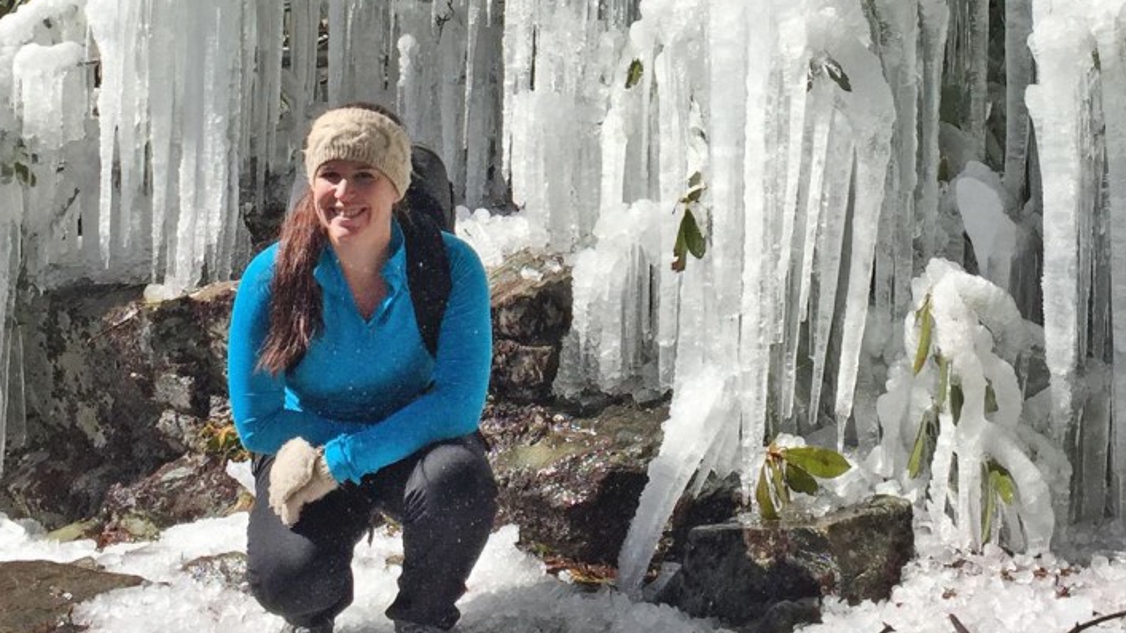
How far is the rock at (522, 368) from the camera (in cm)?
364.8
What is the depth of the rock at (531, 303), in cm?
372.3
